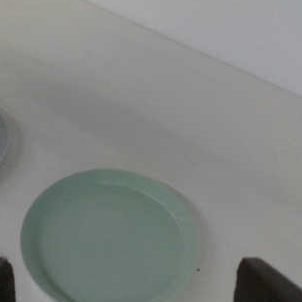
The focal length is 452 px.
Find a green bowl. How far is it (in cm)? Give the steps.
Pixel: (108, 241)
Edge pixels: (20, 243), (198, 243)
Size in the image = 198 - 20 = 178 px
Actual size ≈ 18.7 cm
Distance = focal length · actual size / size in the image = 452 · 18.7 / 178 = 47.5 cm
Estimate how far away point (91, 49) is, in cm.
72.9
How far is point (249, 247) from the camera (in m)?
0.488
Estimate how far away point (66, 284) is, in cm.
45.5
